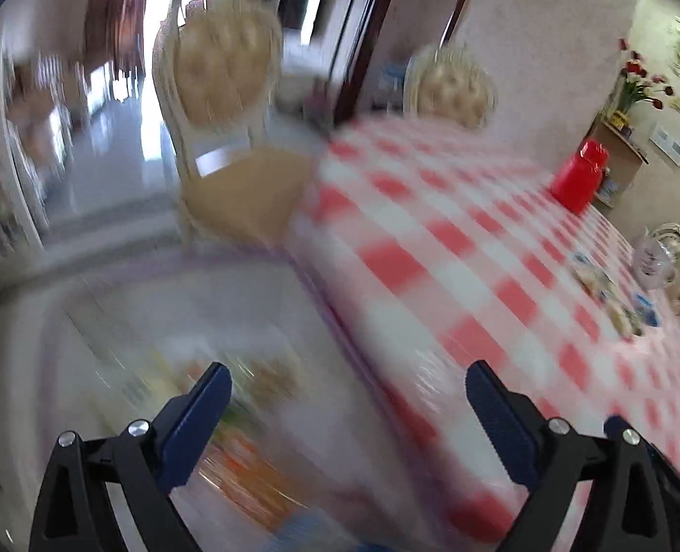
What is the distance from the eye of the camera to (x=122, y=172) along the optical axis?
1540mm

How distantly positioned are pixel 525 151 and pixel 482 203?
1.232m

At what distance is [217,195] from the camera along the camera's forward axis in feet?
2.554

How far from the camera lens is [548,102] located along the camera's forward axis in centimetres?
105.5

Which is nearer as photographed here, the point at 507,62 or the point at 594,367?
the point at 594,367

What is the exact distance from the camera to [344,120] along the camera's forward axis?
8.610 feet

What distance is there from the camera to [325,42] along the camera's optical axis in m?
2.356

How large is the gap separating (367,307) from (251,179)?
0.757 metres

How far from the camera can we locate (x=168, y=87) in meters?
0.578

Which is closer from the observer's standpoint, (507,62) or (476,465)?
(476,465)

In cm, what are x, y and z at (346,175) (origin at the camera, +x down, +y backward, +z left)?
(-13.7, -39.3, -0.8)

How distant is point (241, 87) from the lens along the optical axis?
31.89 inches

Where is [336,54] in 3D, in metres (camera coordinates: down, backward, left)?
(-2.138, -2.292, 0.049)

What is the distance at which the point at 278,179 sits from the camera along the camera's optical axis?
895 millimetres

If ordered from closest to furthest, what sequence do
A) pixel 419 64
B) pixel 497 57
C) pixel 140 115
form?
pixel 419 64, pixel 497 57, pixel 140 115

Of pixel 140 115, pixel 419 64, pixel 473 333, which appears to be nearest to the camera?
pixel 473 333

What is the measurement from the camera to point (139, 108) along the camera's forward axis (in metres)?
2.370

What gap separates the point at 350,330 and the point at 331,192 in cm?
18.4

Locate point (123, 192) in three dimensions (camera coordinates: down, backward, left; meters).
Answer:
(-0.514, -1.408, 1.313)

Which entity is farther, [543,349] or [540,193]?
[540,193]

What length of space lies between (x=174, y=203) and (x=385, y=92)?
8.796 ft

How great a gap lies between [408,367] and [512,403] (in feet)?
0.466

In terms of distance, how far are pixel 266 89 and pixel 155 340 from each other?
0.991 m
